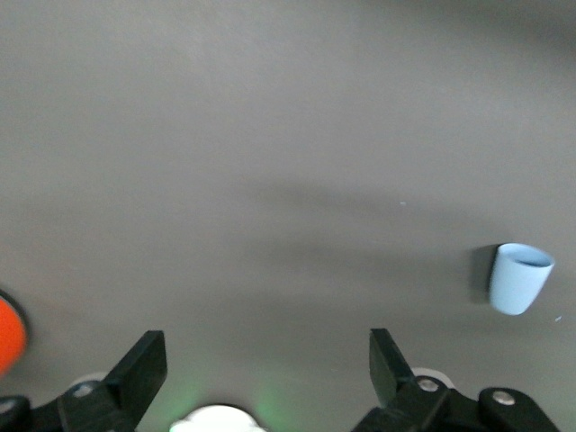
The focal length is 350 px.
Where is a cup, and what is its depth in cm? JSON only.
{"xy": [523, 267], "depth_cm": 54.4}
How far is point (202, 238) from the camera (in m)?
0.563
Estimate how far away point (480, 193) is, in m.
0.568
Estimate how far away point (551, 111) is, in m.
0.530
